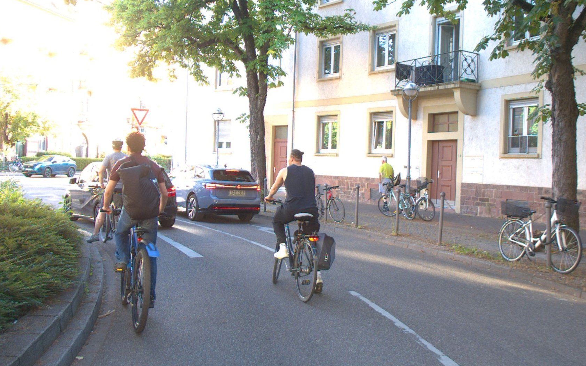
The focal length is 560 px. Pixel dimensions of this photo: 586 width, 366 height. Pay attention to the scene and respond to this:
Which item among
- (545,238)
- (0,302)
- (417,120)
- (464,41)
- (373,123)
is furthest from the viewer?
(373,123)

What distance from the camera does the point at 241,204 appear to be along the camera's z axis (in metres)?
15.1

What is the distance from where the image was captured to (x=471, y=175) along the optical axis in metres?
17.6

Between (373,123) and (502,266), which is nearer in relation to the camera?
(502,266)

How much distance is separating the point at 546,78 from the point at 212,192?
8538 millimetres

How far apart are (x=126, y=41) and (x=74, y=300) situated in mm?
15959

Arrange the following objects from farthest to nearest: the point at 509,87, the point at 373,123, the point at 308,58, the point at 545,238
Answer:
the point at 308,58 > the point at 373,123 > the point at 509,87 > the point at 545,238

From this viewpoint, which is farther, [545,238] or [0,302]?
[545,238]

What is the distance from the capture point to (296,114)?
978 inches

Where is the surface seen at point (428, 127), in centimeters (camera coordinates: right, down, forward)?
(471, -183, 1923)

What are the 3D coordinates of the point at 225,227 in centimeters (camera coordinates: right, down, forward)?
(-168, 107, 1410)

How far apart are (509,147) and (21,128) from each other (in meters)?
43.7

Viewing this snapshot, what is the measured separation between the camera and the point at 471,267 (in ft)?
30.5

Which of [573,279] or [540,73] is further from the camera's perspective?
[540,73]

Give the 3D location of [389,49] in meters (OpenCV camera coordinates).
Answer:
(3.69, -4.85, 21.11)

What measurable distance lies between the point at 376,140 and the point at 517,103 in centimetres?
642

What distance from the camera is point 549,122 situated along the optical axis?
11.3m

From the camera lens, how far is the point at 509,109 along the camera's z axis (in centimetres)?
1646

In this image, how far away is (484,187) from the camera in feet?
56.0

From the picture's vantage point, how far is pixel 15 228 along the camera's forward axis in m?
6.11

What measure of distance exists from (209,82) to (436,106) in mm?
9532

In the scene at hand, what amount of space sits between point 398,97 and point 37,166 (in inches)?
1261

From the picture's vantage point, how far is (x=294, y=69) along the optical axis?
24.9 m
